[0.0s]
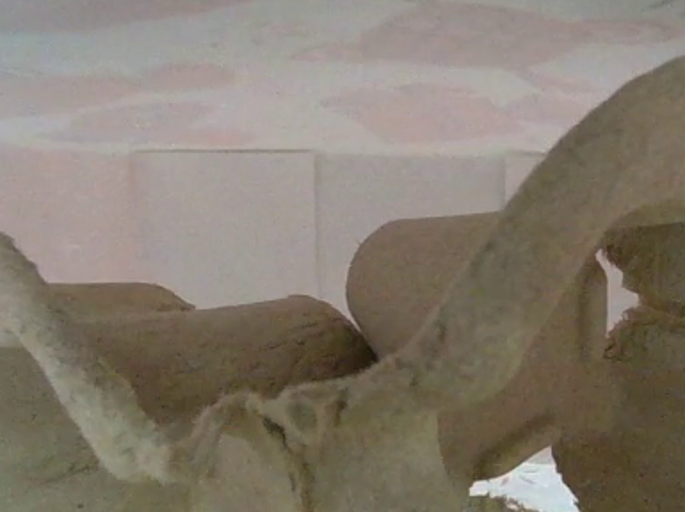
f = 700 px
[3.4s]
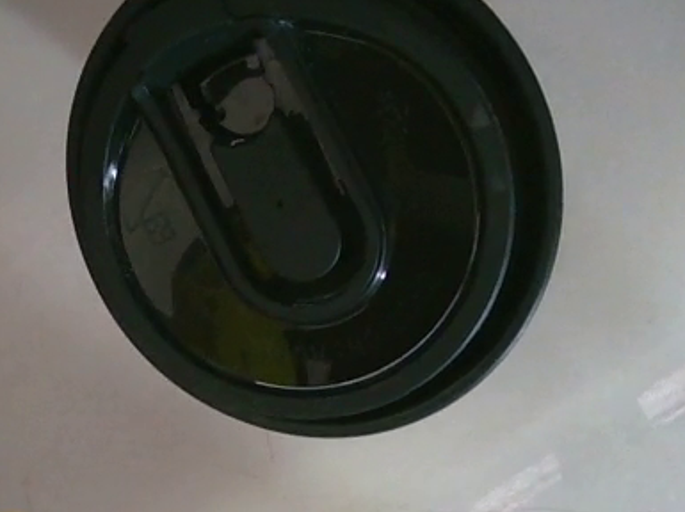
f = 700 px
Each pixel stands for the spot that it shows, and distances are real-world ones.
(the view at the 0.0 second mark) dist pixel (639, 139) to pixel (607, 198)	0.7 centimetres.
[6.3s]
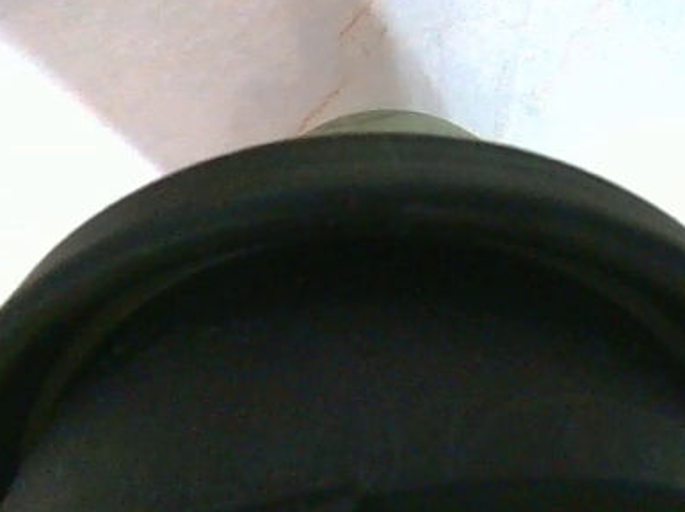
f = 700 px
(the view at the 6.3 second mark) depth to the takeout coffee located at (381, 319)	6.0 centimetres.
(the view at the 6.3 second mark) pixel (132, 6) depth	16.1 centimetres.
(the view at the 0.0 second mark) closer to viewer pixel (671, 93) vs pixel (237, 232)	Pixel (671, 93).
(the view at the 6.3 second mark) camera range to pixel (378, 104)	16.5 centimetres.
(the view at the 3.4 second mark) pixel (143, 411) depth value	26.2 centimetres.
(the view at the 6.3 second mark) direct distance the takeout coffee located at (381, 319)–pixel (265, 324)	1.0 centimetres.
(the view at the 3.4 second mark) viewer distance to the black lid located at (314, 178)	11.4 centimetres.
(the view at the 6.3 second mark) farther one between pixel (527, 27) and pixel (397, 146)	Pixel (527, 27).
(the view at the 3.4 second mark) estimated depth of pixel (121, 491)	27.1 centimetres.
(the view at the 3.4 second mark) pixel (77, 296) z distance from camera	25.6 centimetres.
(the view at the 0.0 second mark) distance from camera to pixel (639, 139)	6.8 centimetres.
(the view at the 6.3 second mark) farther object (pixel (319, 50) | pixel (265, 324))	Pixel (319, 50).
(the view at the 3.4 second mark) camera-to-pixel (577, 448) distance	23.9 centimetres.
